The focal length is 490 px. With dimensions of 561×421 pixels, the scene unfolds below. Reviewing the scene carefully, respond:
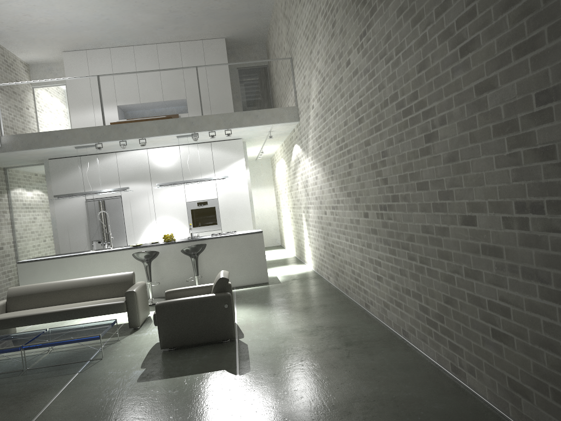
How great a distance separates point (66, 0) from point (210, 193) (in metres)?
4.84

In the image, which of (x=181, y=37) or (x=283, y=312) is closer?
(x=283, y=312)

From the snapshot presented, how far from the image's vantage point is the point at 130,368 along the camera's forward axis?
4.86 meters

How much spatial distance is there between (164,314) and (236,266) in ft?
12.2

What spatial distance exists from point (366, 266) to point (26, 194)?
8658mm

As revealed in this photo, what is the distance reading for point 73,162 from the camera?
10526 mm

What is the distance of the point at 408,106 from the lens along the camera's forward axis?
3926 mm

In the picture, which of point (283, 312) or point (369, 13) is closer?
point (369, 13)

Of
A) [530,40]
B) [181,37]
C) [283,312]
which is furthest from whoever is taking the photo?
[181,37]

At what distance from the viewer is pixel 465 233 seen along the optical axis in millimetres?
3231

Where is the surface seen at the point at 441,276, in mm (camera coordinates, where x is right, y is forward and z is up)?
(1227, 3695, -502)

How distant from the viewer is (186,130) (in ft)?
30.5

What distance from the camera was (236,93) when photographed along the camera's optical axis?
45.2 feet

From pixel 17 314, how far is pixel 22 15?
6.89m

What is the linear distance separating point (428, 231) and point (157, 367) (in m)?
2.91

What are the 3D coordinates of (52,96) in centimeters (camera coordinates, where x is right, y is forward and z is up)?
(-627, 1335, 314)

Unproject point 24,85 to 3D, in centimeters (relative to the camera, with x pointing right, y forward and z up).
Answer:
(-671, 1276, 327)

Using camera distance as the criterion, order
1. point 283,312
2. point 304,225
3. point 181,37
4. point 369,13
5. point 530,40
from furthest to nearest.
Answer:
point 181,37 > point 304,225 > point 283,312 > point 369,13 > point 530,40

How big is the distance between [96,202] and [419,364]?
27.6 ft

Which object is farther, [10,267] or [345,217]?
[10,267]

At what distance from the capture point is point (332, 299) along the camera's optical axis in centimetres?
699

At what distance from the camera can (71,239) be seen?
10527mm

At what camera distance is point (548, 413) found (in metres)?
2.55
